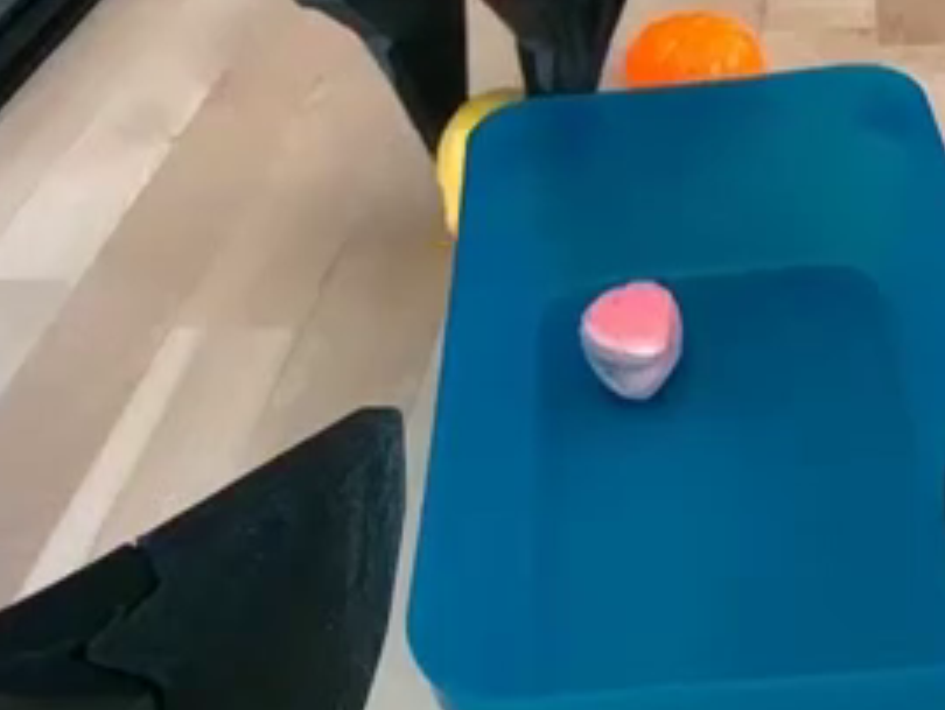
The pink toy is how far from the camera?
The distance from the camera to the pink toy comes out to 31 cm.
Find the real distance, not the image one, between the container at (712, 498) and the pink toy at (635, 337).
The container and the pink toy sit about 5 cm from each other.
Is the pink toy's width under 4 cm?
Yes
